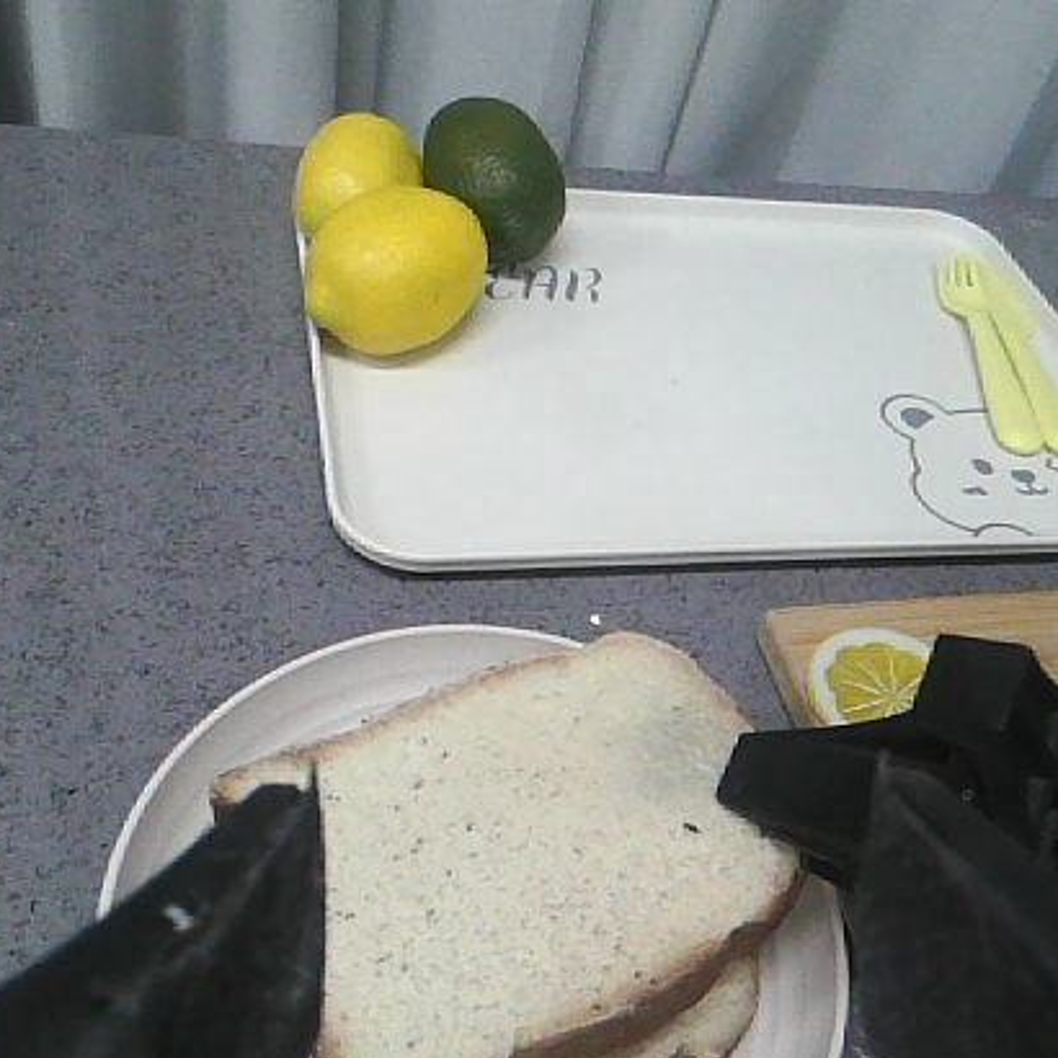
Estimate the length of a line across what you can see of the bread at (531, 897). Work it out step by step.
Real size ≈ 10.3 cm
Opposite edges: (450, 689), (593, 1054)
Size in the image = √((593 - 450)² + (1054 - 689)²) = 392 px
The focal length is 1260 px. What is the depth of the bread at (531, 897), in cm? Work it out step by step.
Depth = focal length × real size / size in the image = 1260 × 10.3 / 392 = 33.1 cm
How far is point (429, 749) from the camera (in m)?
0.340
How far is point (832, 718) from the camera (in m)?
0.414
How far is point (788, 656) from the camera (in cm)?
43.8
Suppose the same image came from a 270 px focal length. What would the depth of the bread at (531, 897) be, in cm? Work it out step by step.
Depth = focal length × real size / size in the image = 270 × 10.3 / 392 = 7.1 cm
